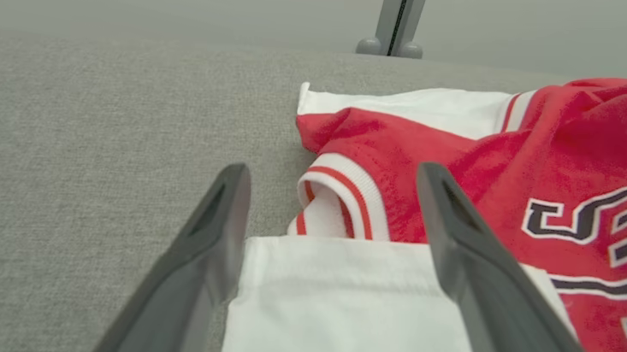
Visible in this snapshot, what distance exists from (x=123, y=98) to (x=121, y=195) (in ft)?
0.273

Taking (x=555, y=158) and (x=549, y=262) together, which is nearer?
(x=549, y=262)

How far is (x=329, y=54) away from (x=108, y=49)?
16.3 centimetres

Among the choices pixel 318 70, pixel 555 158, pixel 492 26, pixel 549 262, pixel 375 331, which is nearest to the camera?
pixel 375 331

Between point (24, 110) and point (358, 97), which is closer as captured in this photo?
point (24, 110)

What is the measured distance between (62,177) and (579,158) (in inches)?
9.63

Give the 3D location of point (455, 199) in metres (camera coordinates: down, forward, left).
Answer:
(0.005, 0.088, -0.030)

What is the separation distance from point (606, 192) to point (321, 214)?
0.446 feet

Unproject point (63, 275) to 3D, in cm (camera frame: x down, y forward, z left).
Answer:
(3.6, 15.8, 9.0)

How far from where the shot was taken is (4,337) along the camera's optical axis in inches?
5.53

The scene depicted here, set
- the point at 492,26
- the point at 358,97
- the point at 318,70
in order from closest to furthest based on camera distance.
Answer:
1. the point at 358,97
2. the point at 318,70
3. the point at 492,26

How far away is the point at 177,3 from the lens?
1.947 ft

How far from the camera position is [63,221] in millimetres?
174

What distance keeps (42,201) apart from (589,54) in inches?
32.49

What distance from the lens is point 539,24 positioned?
2.127 ft

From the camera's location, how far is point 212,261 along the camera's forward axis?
83 mm

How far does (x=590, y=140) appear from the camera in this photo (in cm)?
19.5

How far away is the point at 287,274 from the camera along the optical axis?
15.1cm

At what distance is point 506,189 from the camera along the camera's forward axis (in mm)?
176

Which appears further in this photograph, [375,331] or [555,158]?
[555,158]

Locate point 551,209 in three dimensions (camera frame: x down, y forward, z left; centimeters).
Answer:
(1.6, 18.9, -11.2)

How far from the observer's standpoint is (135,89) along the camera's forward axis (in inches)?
10.07

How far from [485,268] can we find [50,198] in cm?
17.9
